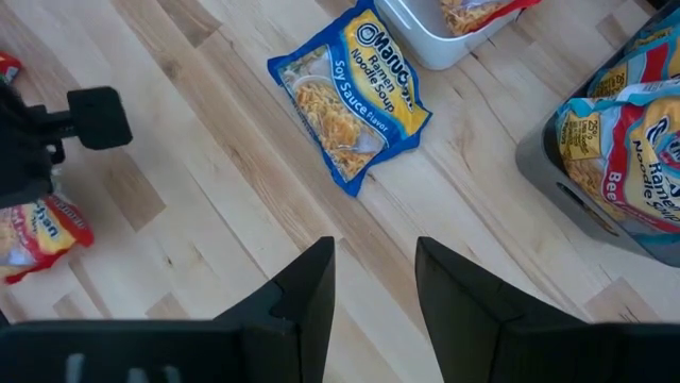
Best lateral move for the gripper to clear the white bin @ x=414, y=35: left.
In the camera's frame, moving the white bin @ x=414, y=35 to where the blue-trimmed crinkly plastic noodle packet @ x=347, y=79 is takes 2.2 inches left, 1.1 inches down and 1.1 inches forward.
